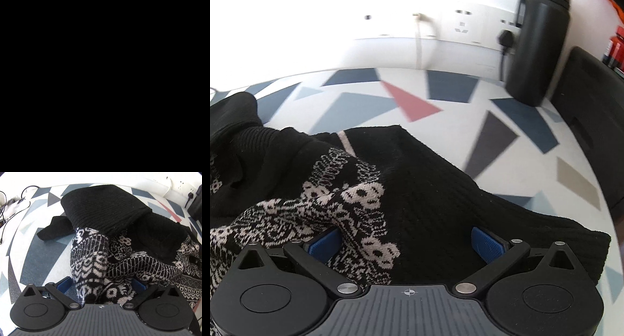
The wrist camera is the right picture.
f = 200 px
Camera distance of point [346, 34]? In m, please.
0.324 m
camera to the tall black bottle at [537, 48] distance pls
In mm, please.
250 mm
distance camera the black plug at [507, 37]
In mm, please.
302 mm
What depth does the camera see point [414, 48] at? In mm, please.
352 mm
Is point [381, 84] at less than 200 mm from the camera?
No
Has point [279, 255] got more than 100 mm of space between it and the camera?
No
